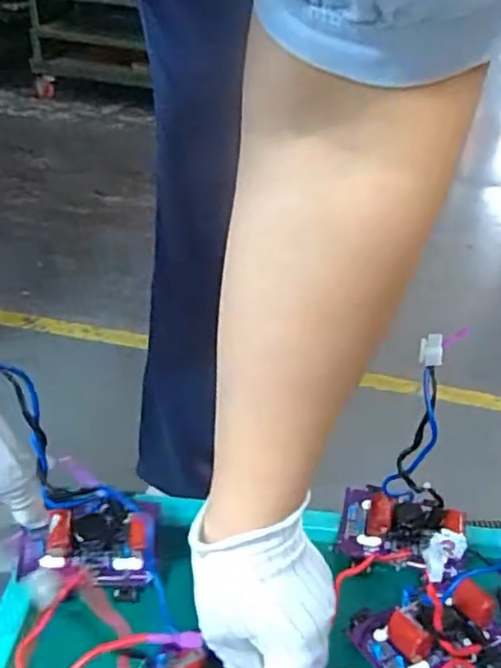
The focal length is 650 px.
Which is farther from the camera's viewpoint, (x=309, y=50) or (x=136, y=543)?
(x=136, y=543)

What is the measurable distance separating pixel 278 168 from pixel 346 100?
3.7 centimetres

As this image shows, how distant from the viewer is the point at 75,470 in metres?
0.424

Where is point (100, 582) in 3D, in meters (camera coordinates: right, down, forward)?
(-0.106, 0.176, 0.440)

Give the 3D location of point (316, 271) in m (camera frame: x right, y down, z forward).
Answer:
(0.027, -0.024, 0.271)

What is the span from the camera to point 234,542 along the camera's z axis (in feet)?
1.103

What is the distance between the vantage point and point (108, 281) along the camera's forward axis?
4.971 feet

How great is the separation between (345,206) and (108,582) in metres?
0.320

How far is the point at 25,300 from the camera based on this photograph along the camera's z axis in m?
1.379

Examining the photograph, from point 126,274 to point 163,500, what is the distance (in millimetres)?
1102

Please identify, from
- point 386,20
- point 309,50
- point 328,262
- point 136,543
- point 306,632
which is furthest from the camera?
point 136,543

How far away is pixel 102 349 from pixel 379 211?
1.041 metres

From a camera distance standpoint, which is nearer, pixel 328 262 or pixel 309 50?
pixel 309 50

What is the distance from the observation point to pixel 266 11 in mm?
242

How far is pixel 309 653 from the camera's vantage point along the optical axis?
330 millimetres

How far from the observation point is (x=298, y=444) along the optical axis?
31.0cm

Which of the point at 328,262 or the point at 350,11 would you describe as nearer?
the point at 350,11

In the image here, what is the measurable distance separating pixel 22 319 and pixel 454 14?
3.575 feet

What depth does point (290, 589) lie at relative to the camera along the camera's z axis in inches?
13.14

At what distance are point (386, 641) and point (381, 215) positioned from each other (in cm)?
29.7

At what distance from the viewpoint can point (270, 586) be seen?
331 mm

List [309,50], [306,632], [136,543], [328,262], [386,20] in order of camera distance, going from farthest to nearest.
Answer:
[136,543], [306,632], [328,262], [309,50], [386,20]

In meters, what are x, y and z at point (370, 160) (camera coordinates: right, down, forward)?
(0.043, -0.060, 0.247)
